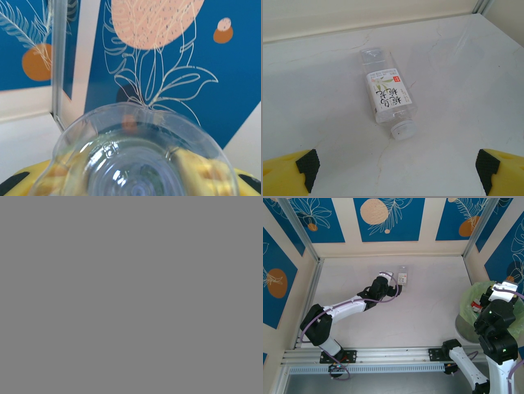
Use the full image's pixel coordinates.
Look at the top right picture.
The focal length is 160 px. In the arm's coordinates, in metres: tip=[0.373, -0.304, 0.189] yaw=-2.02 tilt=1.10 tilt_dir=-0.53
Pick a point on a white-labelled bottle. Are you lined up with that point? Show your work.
White-labelled bottle: at (387, 98)
Spot straight below the gripper: (378, 193)
Offset right in the image ≈ 0.005 m
Offset up in the image ≈ 0.131 m
Image right, in the arm's axes = (cos(yaw), sin(yaw)) = (cos(-2.02), sin(-2.02)) = (-0.434, -0.901)
Image up, in the arm's axes = (-sin(yaw), cos(yaw)) = (0.901, -0.434)
Move = offset right × image right + offset up × image up = 0.005 × (-0.434, -0.901) + 0.131 × (0.901, -0.434) = (0.116, -0.061) m
Goal = tip + move = (0.373, -0.304) + (0.116, -0.061) = (0.489, -0.365) m
Length of the move = √(0.116² + (-0.061)²) = 0.131 m
Lined up (within 0.02 m)? 0.131 ≥ 0.02, so no
